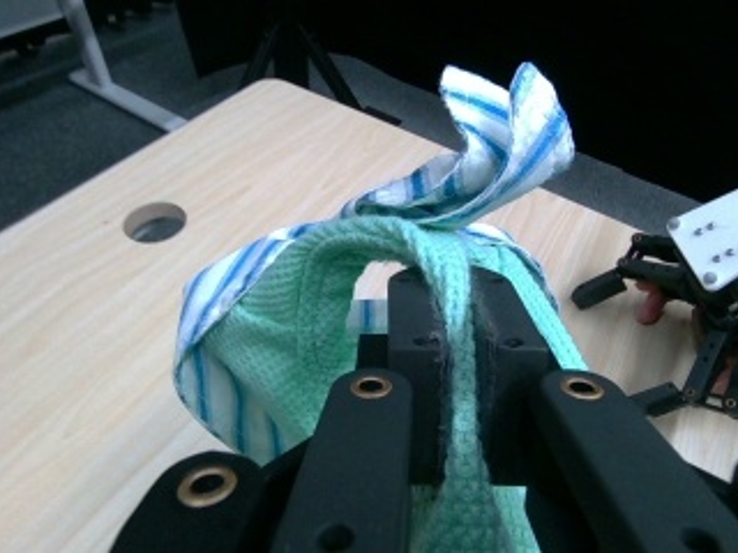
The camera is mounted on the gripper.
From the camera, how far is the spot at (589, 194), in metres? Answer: Approximately 1.381 m
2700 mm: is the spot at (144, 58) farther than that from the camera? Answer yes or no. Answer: No
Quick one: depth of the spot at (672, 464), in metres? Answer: Approximately 0.054 m
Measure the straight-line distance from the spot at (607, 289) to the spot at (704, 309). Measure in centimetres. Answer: Approximately 7.1 cm
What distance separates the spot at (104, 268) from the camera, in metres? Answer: Approximately 0.395 m
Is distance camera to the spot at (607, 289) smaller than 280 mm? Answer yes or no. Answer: No
